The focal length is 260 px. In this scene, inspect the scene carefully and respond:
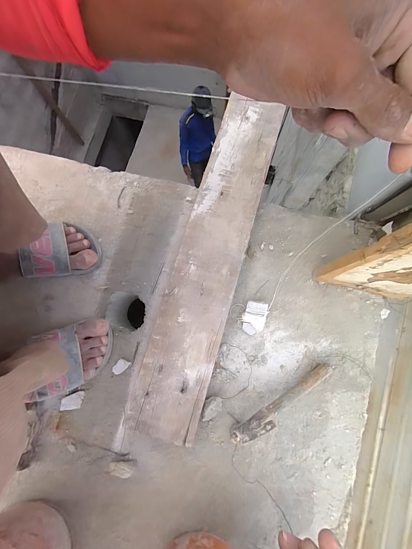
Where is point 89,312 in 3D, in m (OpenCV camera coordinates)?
(-0.227, 0.075, 0.504)

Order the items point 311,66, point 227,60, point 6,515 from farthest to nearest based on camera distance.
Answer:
point 6,515, point 227,60, point 311,66

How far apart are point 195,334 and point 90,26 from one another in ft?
1.249

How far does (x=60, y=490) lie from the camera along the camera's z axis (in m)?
0.452

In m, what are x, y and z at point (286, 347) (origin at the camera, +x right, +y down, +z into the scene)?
(0.153, 0.138, 0.491)

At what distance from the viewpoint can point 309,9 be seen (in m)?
0.131

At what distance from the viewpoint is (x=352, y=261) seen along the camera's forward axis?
36.5cm

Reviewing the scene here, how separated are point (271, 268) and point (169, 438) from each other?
1.141 feet

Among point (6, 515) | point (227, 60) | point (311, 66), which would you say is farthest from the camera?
point (6, 515)

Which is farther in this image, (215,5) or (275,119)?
(275,119)

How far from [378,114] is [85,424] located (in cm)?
58.1

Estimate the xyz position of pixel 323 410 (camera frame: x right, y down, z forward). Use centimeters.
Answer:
(21.3, 24.7, 46.7)

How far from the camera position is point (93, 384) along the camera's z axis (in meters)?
0.484

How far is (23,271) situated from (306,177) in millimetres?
522

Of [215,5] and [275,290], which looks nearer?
[215,5]

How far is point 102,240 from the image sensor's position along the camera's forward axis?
0.526m

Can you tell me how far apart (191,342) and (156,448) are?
208 millimetres

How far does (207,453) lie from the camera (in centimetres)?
45.5

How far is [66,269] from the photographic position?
0.481 m

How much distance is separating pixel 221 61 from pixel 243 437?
1.436 feet

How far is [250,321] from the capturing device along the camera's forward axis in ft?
1.571

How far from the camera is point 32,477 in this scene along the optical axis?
45.3cm

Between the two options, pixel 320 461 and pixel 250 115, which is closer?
pixel 320 461
